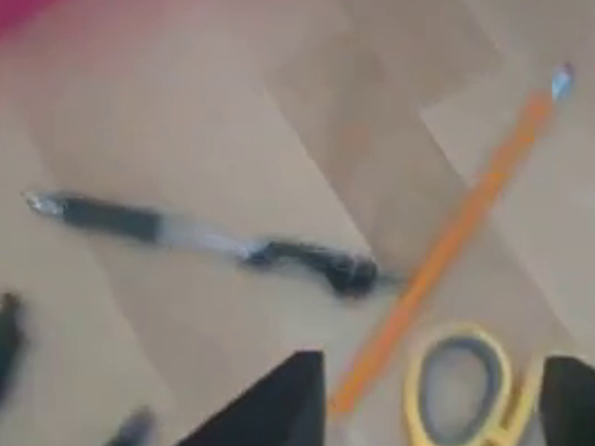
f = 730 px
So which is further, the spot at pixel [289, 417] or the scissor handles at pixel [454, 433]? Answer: the scissor handles at pixel [454, 433]
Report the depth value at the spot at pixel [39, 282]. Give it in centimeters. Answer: 27.2 centimeters
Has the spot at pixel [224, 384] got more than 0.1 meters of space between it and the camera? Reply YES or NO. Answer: YES
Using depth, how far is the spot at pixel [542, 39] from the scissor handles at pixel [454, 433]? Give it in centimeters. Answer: 16.8 centimeters
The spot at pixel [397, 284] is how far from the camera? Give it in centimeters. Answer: 25.8 centimeters
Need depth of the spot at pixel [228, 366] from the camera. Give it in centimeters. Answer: 25.1 centimeters
